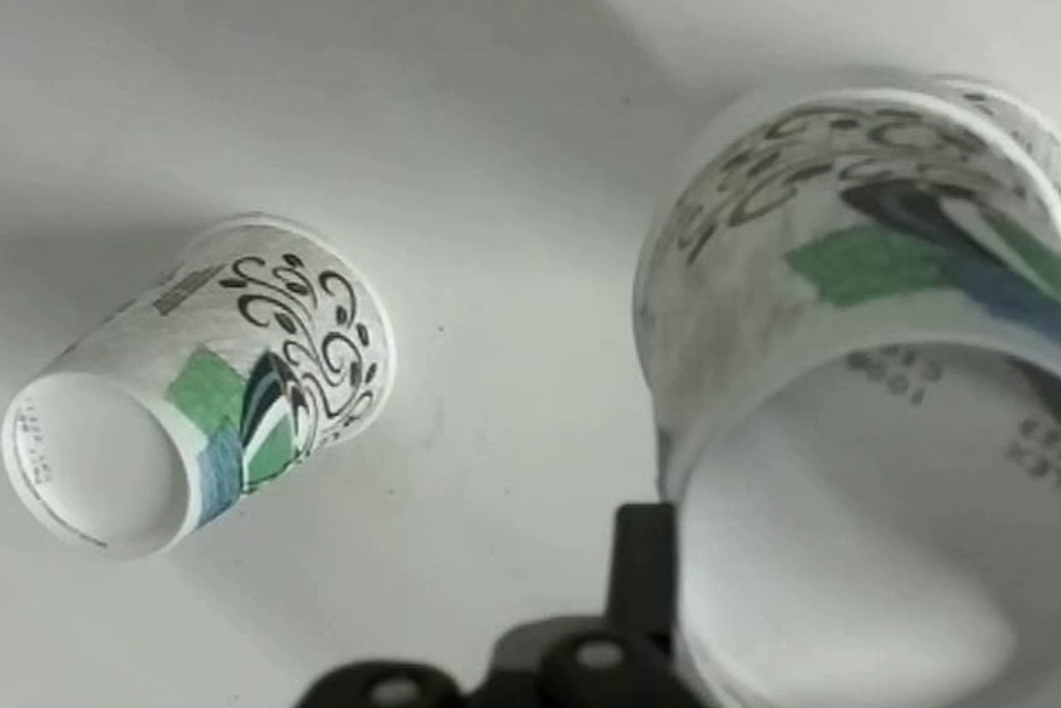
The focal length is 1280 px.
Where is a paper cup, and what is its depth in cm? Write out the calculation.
Pixel: (228, 374)
Edges: (54, 530), (353, 269)
Size in pixels = √((353 - 54)² + (530 - 269)²) = 397 px
True size ≈ 12.8 cm
Depth = focal length · true size / size in pixels = 1280 · 12.8 / 397 = 41.3 cm
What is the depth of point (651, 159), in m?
0.409
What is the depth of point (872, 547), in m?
0.177
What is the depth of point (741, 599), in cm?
17.6
